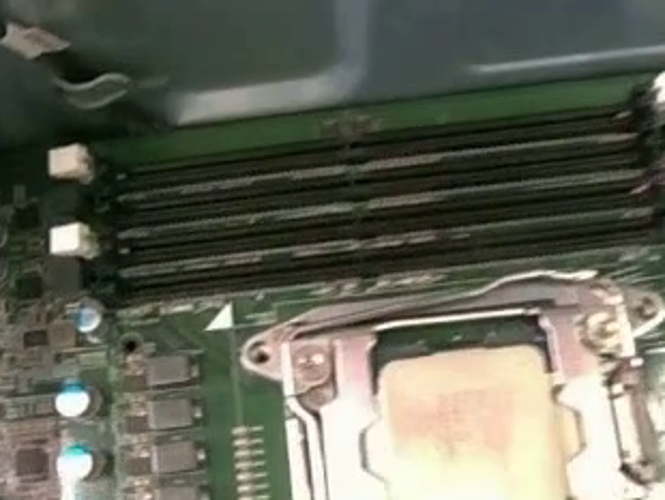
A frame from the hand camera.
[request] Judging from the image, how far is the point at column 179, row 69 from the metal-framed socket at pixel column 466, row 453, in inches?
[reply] 4 in
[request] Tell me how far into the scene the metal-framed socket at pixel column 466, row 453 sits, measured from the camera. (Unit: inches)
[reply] 7 in
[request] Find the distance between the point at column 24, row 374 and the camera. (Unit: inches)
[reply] 8 in
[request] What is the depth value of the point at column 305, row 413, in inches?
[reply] 8 in
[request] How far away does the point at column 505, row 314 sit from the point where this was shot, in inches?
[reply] 8 in
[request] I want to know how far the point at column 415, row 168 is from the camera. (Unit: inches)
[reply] 9 in
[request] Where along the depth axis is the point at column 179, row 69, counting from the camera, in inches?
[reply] 8 in
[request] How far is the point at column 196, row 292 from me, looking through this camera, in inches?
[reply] 8 in
